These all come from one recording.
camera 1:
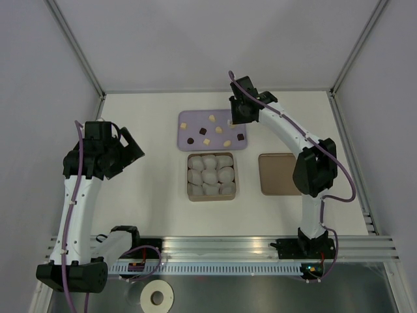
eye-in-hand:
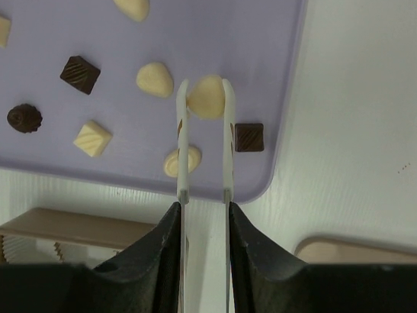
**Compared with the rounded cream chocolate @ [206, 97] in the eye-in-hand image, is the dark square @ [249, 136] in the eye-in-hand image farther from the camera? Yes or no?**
Yes

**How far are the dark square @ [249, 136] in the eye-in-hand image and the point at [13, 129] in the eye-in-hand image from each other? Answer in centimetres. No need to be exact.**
approx 24 centimetres

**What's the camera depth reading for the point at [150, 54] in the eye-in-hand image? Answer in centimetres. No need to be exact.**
Its depth is about 28 centimetres.

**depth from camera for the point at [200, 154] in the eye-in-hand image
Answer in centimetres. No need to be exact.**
That's 29 centimetres.

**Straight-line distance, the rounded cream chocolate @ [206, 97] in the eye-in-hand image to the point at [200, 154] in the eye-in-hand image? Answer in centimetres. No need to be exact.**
It's about 10 centimetres.

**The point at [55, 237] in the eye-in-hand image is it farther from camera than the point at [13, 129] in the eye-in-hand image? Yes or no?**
No

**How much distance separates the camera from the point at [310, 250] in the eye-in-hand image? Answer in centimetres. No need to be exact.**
It's roughly 30 centimetres from the lens.

